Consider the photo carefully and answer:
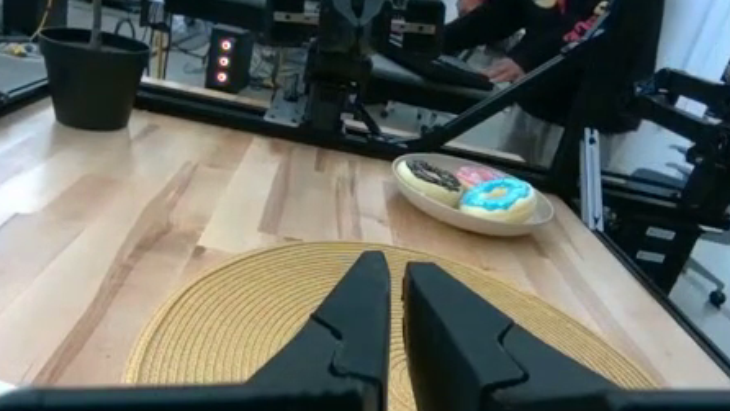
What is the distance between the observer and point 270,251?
35.8 centimetres

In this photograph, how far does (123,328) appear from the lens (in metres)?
0.28

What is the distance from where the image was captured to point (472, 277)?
0.39 meters

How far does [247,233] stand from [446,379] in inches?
12.31

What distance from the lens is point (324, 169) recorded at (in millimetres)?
496

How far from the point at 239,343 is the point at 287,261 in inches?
3.19

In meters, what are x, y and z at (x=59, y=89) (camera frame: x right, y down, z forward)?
(-0.282, -0.107, 0.476)

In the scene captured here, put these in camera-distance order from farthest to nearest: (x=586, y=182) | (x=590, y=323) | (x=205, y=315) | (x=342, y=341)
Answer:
(x=586, y=182), (x=590, y=323), (x=205, y=315), (x=342, y=341)

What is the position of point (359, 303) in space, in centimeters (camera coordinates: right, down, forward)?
(-0.1, 1.5, 8.0)

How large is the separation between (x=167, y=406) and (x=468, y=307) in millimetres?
55

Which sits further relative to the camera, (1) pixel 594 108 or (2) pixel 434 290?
(1) pixel 594 108

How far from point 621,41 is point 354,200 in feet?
1.52

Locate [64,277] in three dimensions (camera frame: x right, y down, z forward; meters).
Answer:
(-0.171, 0.041, 0.298)

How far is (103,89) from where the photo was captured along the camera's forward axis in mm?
480

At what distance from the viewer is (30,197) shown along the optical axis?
353 mm

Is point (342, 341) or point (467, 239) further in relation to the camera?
point (467, 239)

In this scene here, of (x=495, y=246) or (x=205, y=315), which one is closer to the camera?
(x=205, y=315)

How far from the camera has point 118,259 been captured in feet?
1.05

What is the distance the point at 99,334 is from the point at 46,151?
0.21m

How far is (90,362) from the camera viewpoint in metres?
0.25

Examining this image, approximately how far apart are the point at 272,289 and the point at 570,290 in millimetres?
232

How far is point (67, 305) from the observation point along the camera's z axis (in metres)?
0.28

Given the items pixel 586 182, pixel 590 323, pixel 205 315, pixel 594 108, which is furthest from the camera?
pixel 594 108
